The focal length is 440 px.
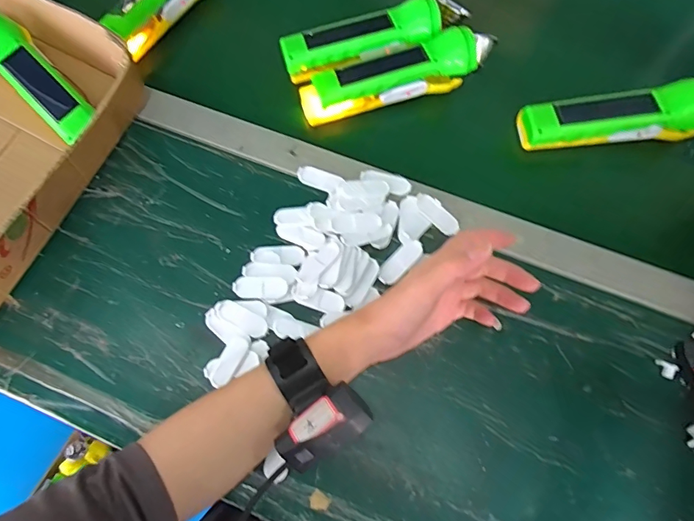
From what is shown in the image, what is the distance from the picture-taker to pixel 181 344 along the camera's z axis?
1.276 feet

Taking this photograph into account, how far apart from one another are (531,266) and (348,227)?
0.176 metres

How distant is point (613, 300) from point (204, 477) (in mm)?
389

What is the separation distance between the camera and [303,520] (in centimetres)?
34.5

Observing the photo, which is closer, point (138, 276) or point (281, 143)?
point (138, 276)

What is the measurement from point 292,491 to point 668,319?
0.365 metres

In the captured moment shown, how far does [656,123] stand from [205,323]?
1.535 feet

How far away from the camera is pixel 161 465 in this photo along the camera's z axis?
0.980 feet

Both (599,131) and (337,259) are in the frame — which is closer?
(337,259)

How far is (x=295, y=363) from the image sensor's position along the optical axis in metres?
0.328

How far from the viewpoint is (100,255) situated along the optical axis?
0.410m

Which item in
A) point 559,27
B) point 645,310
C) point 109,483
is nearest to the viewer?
point 109,483

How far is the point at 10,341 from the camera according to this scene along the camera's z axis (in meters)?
0.379

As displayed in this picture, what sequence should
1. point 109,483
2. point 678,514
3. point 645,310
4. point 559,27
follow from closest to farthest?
point 109,483 < point 678,514 < point 645,310 < point 559,27

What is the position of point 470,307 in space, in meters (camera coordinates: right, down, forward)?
(0.108, 0.042, 0.398)

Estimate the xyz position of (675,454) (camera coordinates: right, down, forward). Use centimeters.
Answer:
(27.0, 16.1, 38.1)

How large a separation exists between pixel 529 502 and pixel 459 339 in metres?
0.140

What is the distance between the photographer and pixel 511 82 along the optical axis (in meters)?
0.782

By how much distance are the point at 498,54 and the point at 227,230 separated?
571 millimetres

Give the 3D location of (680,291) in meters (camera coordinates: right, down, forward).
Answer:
(0.305, 0.030, 0.435)

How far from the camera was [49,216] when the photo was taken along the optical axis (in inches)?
15.39

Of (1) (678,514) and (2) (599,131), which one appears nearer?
(1) (678,514)

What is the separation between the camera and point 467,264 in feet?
1.015
